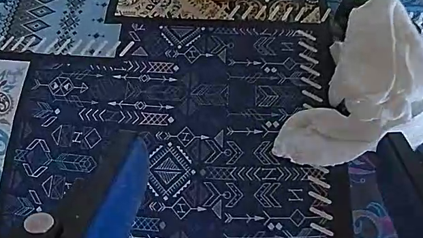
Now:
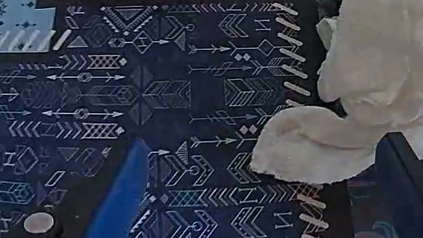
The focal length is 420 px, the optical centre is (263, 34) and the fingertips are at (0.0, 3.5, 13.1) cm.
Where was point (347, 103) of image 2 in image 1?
[349, 105]
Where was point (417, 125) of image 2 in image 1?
[401, 123]
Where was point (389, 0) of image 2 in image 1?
[380, 23]
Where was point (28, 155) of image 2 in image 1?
[94, 134]
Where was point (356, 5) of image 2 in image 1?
[355, 27]
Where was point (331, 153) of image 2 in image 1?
[335, 144]
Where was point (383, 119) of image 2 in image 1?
[375, 116]
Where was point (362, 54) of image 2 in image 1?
[358, 64]
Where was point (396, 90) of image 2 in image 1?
[385, 94]
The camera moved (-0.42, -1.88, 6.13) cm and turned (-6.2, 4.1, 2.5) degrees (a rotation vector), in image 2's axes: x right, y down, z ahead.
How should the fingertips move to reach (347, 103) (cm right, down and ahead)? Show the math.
Match in image 1: (349, 105)
Lens distortion: small
Corrected for the turn = (349, 105) rotated by (6.2, -4.1, -2.5) degrees = (319, 55)
Shift in y = 55 - 103 = -48 px
Pixels from centre = 55 - 34 = 21 px
Depth = (focal length * move down - pixels from centre * move ahead) / shift = (420 * (-1.88) - 21 * 6.13) / (-48) = (-789.6 - 128.73) / (-48) = -918.33 / (-48) = 19.1 cm
Right of the camera = (x - centre x) * depth / focal length = (347 - 263) * 19.1 / 420 = 3.8 cm
Down from the camera = (y - centre y) * depth / focal length = (103 - 34) * 19.1 / 420 = 3.1 cm
From the fingertips = (right, down, depth) - fingertips = (3.8, 3.1, 19.1) - (0.0, 3.5, 13.1) = (3.8, -0.4, 6.0) cm
Is that point where the fingertips would close? no
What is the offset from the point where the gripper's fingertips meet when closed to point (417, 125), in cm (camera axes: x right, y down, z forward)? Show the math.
Match in image 1: (401, 123)
Lens distortion: large, but it mostly cancels out here
Corrected for the turn = (401, 123) rotated by (6.2, -4.1, -2.5) degrees = (369, 70)
Shift in y = 70 - 125 = -55 px
Pixels from centre = 70 - 34 = 36 px
Depth = (focal length * move down - pixels from centre * move ahead) / shift = (420 * (-1.88) - 36 * 6.13) / (-55) = (-789.6 - 220.68) / (-55) = -1010.28 / (-55) = 18.4 cm
Right of the camera: about 7.2 cm
Down from the camera: about 4.3 cm
From the fingertips = (right, down, depth) - fingertips = (7.2, 4.3, 18.4) - (0.0, 3.5, 13.1) = (7.2, 0.8, 5.3) cm
Is that point where the fingertips would close? no
